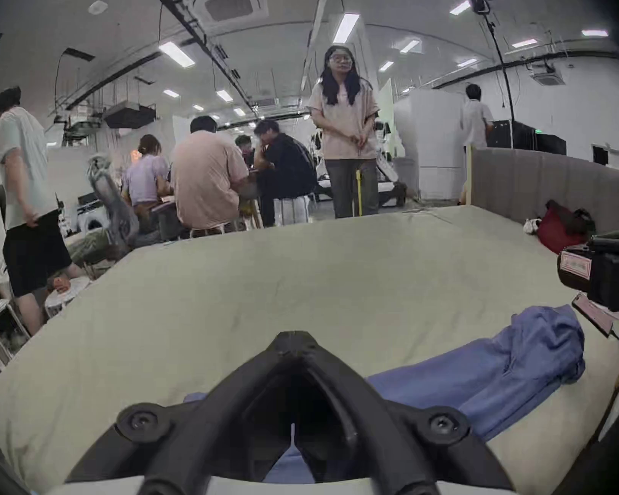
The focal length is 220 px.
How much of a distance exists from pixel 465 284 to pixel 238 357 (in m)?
0.536

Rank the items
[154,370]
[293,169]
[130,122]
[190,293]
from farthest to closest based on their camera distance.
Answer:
[130,122], [293,169], [190,293], [154,370]

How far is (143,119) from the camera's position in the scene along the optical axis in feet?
14.375

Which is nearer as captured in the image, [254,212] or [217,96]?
[254,212]

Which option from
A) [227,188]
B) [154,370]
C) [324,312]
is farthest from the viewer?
[227,188]

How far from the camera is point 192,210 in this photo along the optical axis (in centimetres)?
122.3

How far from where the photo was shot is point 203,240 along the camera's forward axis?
963mm

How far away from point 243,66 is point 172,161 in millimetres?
7182

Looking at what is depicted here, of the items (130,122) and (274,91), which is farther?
(274,91)

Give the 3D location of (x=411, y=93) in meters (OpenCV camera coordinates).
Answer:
(1.546, -2.205, 2.424)

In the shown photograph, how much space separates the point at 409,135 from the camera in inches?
114.71

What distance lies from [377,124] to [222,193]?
2418mm

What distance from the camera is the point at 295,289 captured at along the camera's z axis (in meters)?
0.526

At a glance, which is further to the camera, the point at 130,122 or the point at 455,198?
the point at 130,122

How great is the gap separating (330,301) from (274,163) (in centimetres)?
167.3

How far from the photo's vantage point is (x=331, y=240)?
810 mm

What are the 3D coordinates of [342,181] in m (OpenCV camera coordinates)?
(0.254, -0.502, 1.589)

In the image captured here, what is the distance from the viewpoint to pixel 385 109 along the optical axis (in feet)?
10.568

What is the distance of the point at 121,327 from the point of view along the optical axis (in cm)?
38.3

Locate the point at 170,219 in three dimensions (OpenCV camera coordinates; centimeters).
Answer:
(-109.2, -21.7, 146.2)

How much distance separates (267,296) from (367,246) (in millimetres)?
389

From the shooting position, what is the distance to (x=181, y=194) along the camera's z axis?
1175 millimetres

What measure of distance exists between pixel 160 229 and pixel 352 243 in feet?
4.699
